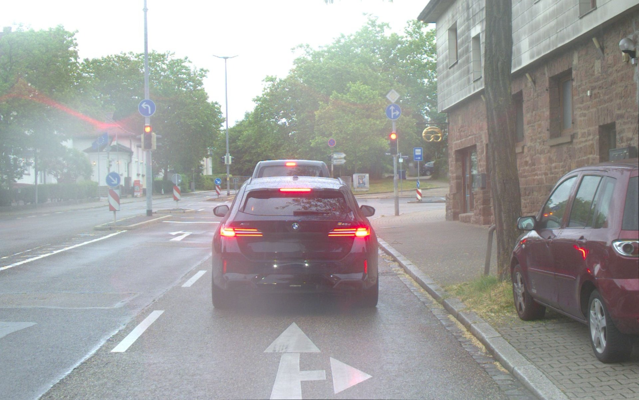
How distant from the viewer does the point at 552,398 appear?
7887 mm

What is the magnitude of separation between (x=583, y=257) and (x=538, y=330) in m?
2.15

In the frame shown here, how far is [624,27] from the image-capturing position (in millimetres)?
18063

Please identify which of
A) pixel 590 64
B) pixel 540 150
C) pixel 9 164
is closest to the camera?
pixel 590 64

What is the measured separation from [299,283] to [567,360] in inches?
164

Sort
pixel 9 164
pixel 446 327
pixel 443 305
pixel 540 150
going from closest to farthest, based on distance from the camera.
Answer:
1. pixel 446 327
2. pixel 443 305
3. pixel 540 150
4. pixel 9 164

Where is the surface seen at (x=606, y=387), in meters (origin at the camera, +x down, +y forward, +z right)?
(1.34, 8.03, 2.04)

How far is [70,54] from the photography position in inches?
2581

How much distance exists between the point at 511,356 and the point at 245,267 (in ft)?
12.5

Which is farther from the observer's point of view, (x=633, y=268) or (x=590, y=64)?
(x=590, y=64)

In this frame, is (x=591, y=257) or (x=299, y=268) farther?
(x=299, y=268)

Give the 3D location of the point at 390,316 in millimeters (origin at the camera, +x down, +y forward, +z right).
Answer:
(1280, 12225, 782)

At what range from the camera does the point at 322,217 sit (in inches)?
482

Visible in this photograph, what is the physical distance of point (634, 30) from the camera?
17664mm

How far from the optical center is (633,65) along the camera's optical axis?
697 inches

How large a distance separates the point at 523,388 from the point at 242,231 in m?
4.58

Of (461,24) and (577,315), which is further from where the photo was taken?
(461,24)

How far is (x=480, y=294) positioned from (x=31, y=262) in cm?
925

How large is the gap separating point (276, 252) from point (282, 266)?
19cm

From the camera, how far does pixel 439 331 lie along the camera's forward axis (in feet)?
36.8

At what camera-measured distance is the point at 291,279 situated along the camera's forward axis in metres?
12.1

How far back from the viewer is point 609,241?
8.26 metres

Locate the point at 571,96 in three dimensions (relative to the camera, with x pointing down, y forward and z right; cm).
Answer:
(-192, 2221, 496)
